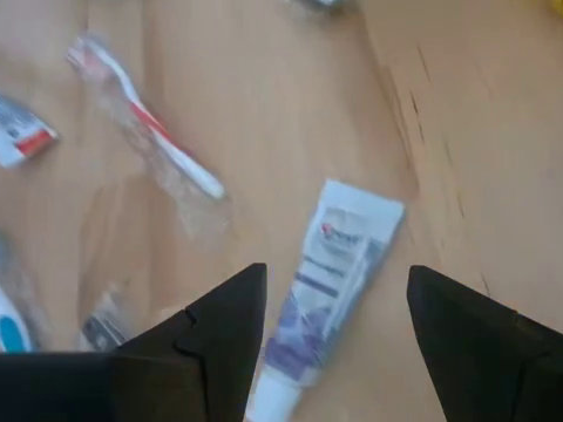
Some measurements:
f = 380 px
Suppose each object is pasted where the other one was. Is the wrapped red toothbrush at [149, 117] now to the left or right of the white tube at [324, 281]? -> right
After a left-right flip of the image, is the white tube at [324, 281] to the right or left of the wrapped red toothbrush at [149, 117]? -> left
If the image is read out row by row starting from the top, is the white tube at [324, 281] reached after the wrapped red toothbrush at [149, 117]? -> yes
